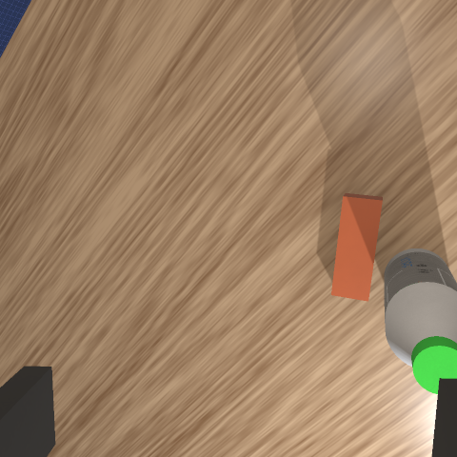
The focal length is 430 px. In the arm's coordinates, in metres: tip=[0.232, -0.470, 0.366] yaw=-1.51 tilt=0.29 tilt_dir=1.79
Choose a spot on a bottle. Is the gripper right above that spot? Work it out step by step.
Bottle: pixel (427, 318)
Spot straight below the gripper: (339, 224)
Offset right in the picture ~ 0.068 m
Offset up in the picture ~ -0.034 m
Picture right, in the arm's axes = (cos(yaw), sin(yaw)) = (cos(-1.51), sin(-1.51)) = (0.061, -0.998)
Picture up, in the arm's axes = (-sin(yaw), cos(yaw)) = (0.998, 0.061)
Move = offset right * picture right + offset up * picture up = 0.068 * (0.061, -0.998) + (-0.034) * (0.998, 0.061) = (-0.030, -0.070) m
Goal = tip + move = (0.232, -0.470) + (-0.030, -0.070) = (0.202, -0.540) m
Distance to move = sqrt((-0.030)**2 + (-0.070)**2) = 0.076 m
Lined up (within 0.02 m)? 0.076 >= 0.02, so no
